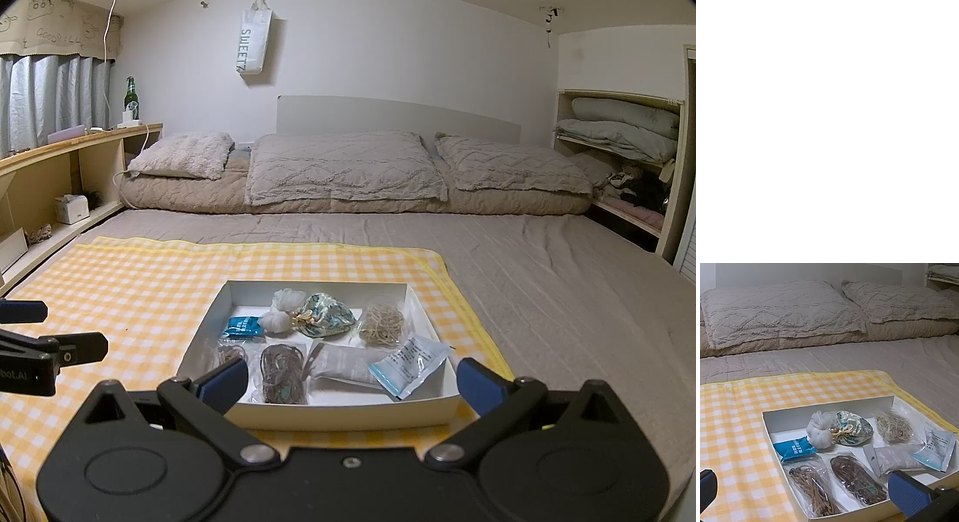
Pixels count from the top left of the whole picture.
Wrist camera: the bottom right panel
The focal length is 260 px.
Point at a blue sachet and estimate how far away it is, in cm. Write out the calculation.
Location: (796, 450)
Edge pixels: (777, 453), (810, 443)
Apparent size = √((810 - 777)² + (453 - 443)²) = 34 px
Real size ≈ 6.1 cm
Depth = focal length × real size / apparent size = 260 × 6.1 / 34 = 46.6 cm
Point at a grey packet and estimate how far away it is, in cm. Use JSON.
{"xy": [890, 458], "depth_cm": 40.9}
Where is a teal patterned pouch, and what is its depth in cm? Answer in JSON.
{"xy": [854, 427], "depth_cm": 47.8}
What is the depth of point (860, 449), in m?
0.475
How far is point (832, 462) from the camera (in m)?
0.424
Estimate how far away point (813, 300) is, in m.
1.130
